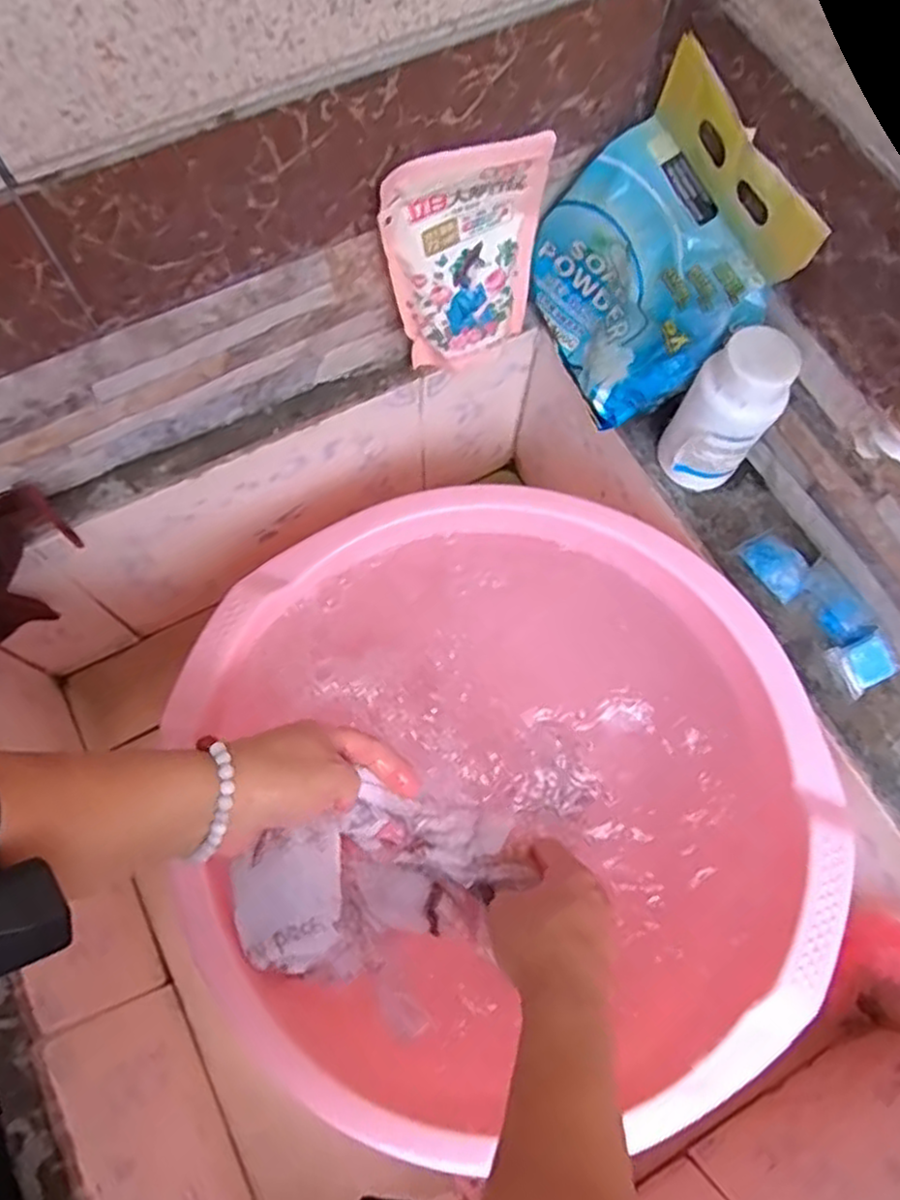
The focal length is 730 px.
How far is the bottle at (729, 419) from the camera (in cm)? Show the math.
Endpoints: (787, 336), (670, 480)
Actual size: about 12.2 cm
Size in pixels = sqrt((787 - 670)^2 + (480 - 336)^2) = 186 px
Distance from the camera = focal length * actual size / size in pixels = 730 * 12.2 / 186 = 47.9 cm
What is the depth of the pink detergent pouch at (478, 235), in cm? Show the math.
Endpoints: (468, 146), (466, 360)
Actual size: about 14.3 cm
Size in pixels = sqrt((468 - 466)^2 + (360 - 146)^2) = 214 px
Distance from the camera = focal length * actual size / size in pixels = 730 * 14.3 / 214 = 48.8 cm
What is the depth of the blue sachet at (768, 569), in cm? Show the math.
Endpoints: (747, 540), (800, 595)
Actual size: about 5.2 cm
Size in pixels = sqrt((800 - 747)^2 + (595 - 540)^2) = 76 px
Distance from the camera = focal length * actual size / size in pixels = 730 * 5.2 / 76 = 49.9 cm
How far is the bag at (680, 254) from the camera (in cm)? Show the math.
Endpoints: (559, 355), (776, 165)
Actual size: about 18.9 cm
Size in pixels = sqrt((776 - 559)^2 + (355 - 165)^2) = 288 px
Distance from the camera = focal length * actual size / size in pixels = 730 * 18.9 / 288 = 47.9 cm
